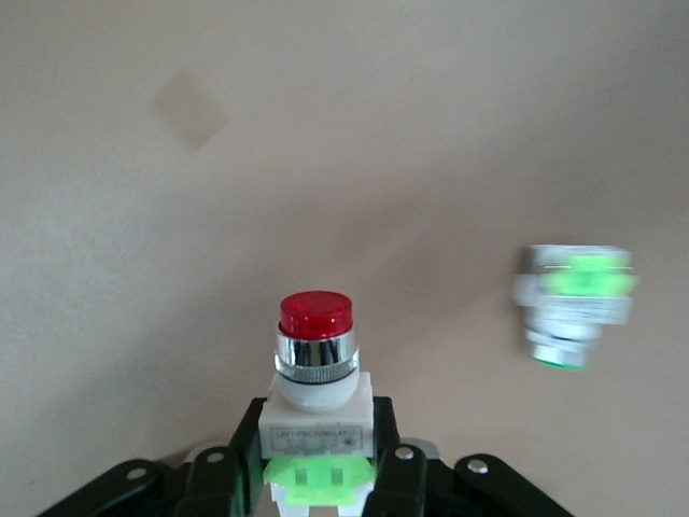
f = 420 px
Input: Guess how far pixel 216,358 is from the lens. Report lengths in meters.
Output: Estimated at 0.228 m.
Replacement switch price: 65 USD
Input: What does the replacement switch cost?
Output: 65 USD
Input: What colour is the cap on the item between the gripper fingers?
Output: The cap is red.
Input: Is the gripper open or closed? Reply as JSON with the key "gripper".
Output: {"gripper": "closed"}
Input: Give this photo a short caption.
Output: Gripper holding a push button switch
